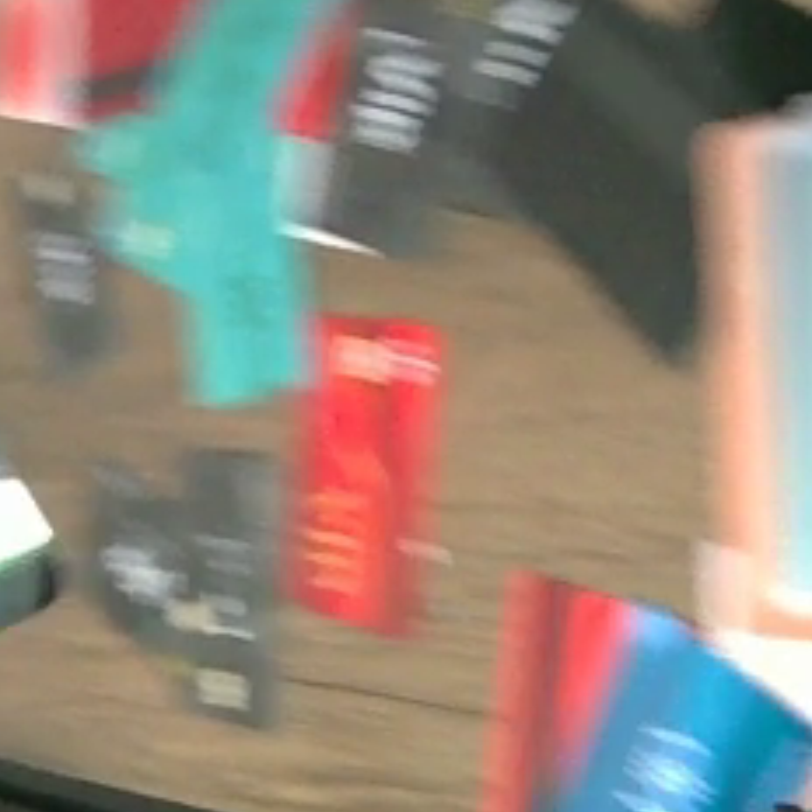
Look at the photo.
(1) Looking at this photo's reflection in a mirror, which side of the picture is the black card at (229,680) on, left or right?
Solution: right
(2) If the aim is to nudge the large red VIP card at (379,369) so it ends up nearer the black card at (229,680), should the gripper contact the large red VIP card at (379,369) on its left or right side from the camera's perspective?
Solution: right
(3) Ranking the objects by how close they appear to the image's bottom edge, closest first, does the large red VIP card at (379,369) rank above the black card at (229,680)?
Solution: no
